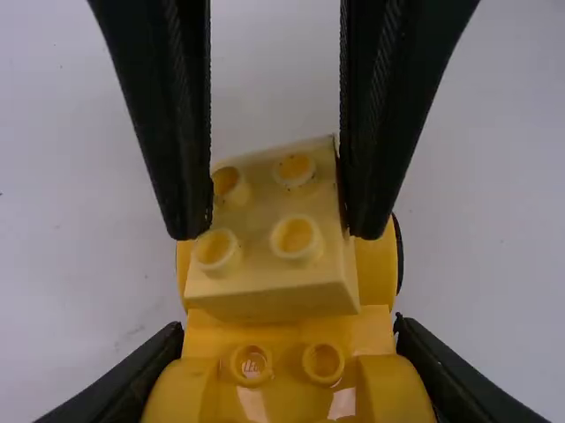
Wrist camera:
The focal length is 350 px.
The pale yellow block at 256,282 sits 2.7 in from the camera.
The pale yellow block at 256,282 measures 1.2 in across.
